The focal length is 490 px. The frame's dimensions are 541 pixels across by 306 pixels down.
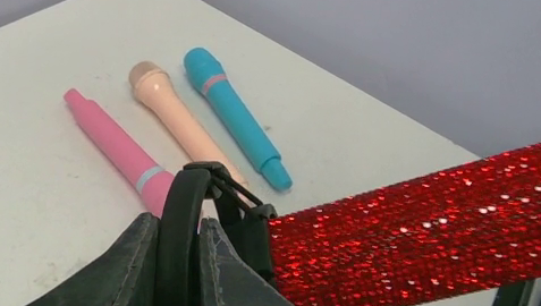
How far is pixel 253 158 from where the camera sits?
0.579 metres

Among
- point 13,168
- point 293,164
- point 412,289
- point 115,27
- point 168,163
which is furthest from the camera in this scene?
point 115,27

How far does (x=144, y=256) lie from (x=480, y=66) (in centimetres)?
69.6

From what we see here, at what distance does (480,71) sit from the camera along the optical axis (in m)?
0.718

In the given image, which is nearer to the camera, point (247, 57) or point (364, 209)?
point (364, 209)

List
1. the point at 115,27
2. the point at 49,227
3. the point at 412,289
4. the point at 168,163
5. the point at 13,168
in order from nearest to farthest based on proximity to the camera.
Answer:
the point at 412,289, the point at 49,227, the point at 13,168, the point at 168,163, the point at 115,27

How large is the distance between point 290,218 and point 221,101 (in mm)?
465

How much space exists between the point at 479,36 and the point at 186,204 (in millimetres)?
654

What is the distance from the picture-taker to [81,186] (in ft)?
1.649

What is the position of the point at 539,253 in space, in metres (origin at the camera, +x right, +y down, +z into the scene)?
(0.074, 0.028, 0.147)

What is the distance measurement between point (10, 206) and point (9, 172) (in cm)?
4.5

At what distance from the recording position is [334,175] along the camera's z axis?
621 mm

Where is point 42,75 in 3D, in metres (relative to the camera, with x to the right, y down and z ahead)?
(-0.294, -0.101, 0.602)

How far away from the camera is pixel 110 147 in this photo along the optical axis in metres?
0.519

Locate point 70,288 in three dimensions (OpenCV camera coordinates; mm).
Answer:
(-36, 25, 84)

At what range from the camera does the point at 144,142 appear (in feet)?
1.879

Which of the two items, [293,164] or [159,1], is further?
[159,1]

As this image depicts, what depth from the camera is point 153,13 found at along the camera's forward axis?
0.764 meters

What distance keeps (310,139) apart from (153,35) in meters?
0.284

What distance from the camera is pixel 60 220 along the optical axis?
46.8 centimetres

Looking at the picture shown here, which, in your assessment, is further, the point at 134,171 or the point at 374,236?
the point at 134,171

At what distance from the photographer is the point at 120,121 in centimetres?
58.3

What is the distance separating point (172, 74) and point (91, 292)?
61.6 cm
